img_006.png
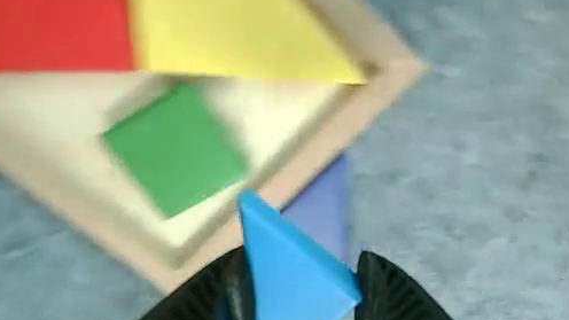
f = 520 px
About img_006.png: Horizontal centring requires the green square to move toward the right.
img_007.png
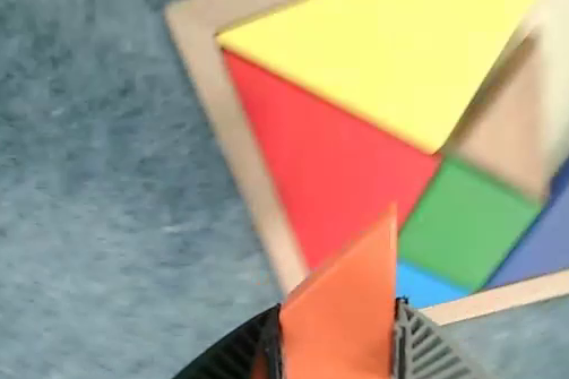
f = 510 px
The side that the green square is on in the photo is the right.
